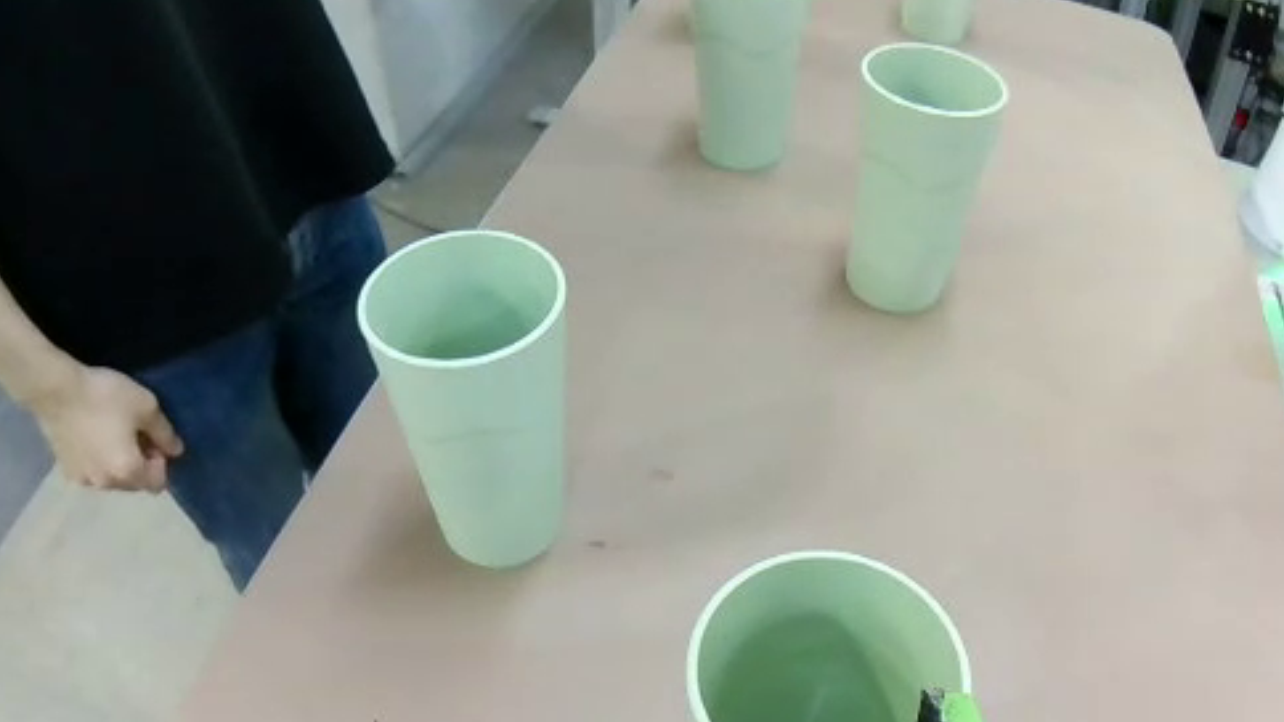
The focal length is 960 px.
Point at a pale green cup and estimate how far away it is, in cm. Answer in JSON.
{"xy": [462, 309], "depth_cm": 44.5}
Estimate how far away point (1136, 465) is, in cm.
52.1
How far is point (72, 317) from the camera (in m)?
0.601
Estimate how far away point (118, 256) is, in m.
0.586
